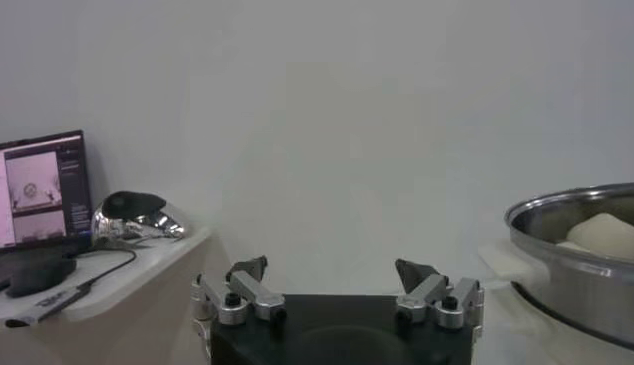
The range from the camera to the surface at 275,194 is 28.1 inches.
From where the picture was taken, the surface at 207,211 is about 28.9 inches away.
The distance from the surface at 376,151 to the surface at 148,104 is 20.1 inches.
In the real scene, the surface at 207,211 and the surface at 376,286 are separated by 16.0 inches, point to point.
In this image, the depth of the surface at 376,151 is roughly 27.0 inches.
Straight-line distance, the surface at 364,53 to the surface at 275,194: 13.6 inches.
The distance between the camera and the surface at 148,104 comes out to 28.8 inches.
